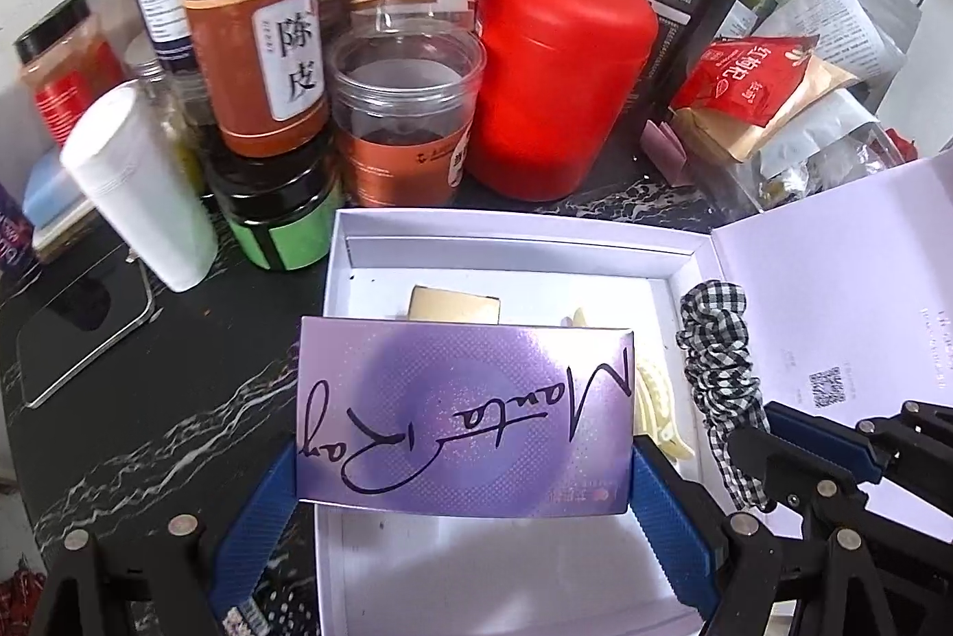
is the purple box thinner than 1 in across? No.
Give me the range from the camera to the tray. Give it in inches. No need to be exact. Around 9 in.
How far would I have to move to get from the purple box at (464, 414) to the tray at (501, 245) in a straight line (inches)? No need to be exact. Around 6 in.
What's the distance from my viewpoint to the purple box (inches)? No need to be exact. Around 4 in.
